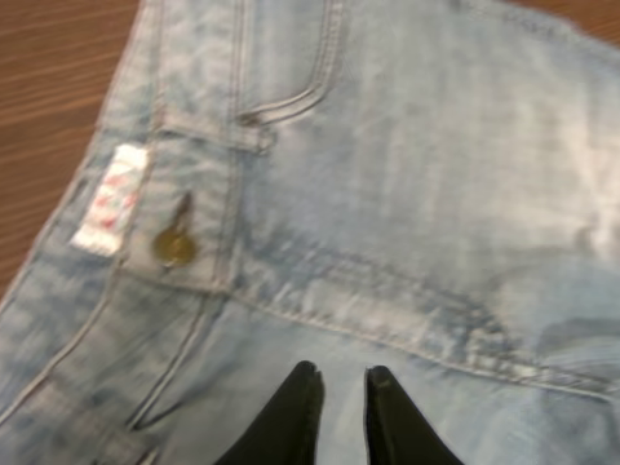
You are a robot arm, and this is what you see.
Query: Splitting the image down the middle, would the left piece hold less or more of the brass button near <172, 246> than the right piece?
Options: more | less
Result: more
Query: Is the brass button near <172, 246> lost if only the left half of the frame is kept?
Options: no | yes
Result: no
